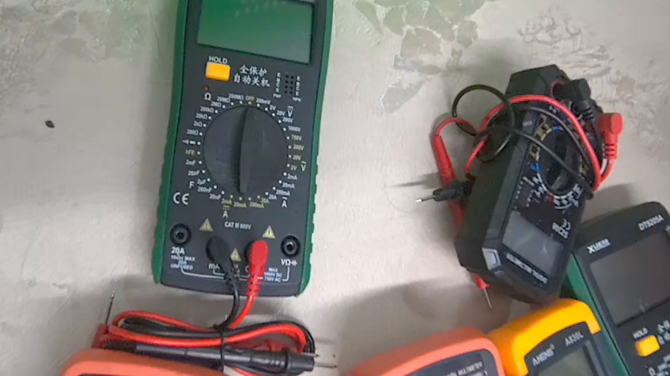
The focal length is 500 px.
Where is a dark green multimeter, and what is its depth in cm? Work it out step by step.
Location: (244, 130)
Opposite edges: (170, 120), (318, 135)
Size in pixels = sqrt((318 - 170)^2 + (135 - 120)^2) = 149 px
Actual size: about 7.6 cm
Depth = focal length * actual size / size in pixels = 500 * 7.6 / 149 = 25.5 cm
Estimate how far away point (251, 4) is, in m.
0.269
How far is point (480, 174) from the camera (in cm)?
27.5
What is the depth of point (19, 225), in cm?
24.0
